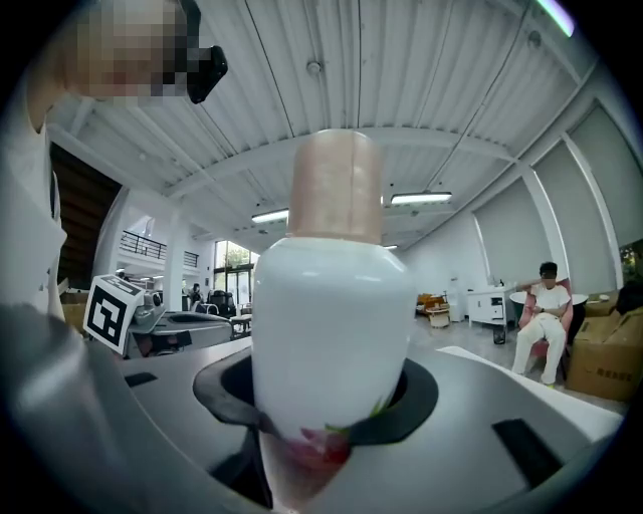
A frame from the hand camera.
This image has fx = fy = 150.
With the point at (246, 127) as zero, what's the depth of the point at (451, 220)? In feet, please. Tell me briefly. 6.9ft farther.
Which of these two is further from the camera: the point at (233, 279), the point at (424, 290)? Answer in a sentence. My answer is the point at (233, 279).
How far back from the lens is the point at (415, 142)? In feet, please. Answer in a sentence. The depth is 4.3ft.
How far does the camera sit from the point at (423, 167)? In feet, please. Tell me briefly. Around 6.3ft.
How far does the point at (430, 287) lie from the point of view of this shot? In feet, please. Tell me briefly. 14.8ft from the camera.
